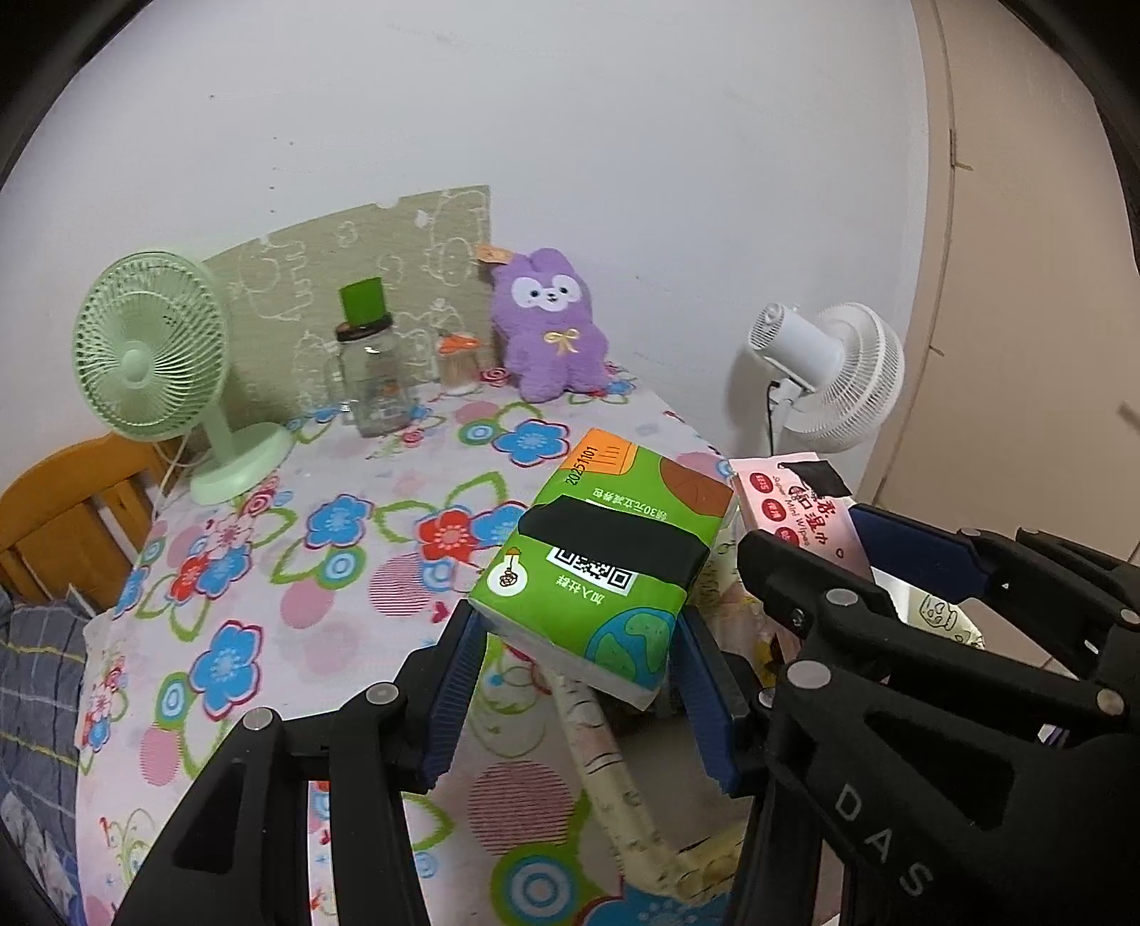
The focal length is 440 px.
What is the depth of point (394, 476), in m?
0.430
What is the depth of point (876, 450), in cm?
108.1
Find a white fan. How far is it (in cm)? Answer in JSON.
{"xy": [845, 371], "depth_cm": 60.7}
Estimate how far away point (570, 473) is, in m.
0.132
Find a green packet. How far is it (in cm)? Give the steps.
Pixel: (588, 586)
Edges: (518, 524), (685, 596)
Apparent size = √((685 - 518)² + (596 - 524)²) = 182 px
True size ≈ 4.9 cm
Distance from the camera = focal length · true size / apparent size = 440 · 4.9 / 182 = 11.8 cm
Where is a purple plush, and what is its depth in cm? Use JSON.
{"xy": [540, 303], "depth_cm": 51.4}
